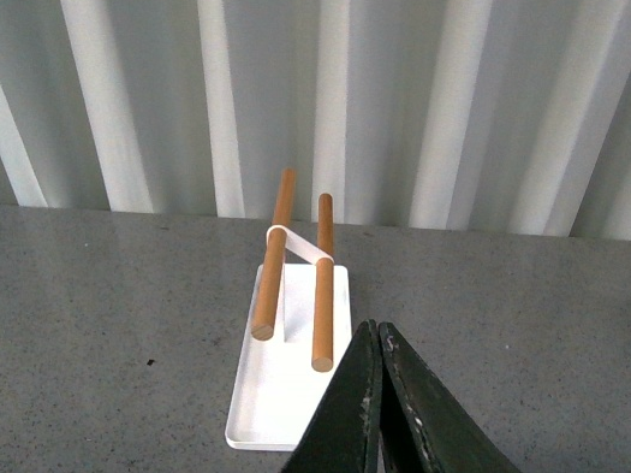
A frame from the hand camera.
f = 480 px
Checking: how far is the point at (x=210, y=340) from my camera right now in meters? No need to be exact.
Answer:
About 0.49 meters
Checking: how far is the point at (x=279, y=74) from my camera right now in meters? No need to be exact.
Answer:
About 0.62 meters
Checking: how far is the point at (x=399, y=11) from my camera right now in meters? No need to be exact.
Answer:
About 0.56 meters
